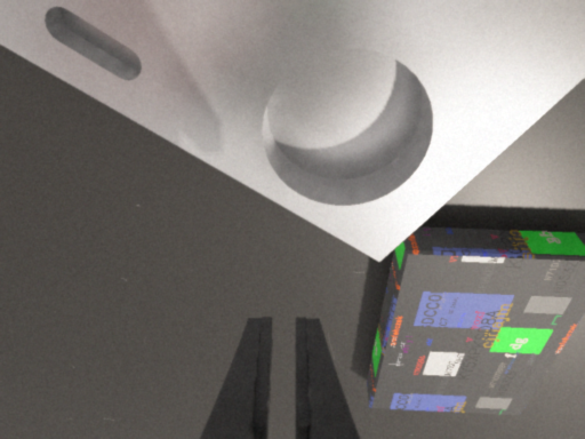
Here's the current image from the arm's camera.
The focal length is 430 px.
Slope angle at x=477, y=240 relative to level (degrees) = 90
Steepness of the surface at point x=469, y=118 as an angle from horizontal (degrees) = 0
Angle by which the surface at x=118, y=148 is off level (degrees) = 0
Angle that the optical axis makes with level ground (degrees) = 53
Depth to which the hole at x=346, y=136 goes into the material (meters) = 0.013
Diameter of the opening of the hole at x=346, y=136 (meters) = 0.038
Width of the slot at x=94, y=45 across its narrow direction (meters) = 0.007
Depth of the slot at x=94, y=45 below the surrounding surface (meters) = 0.007
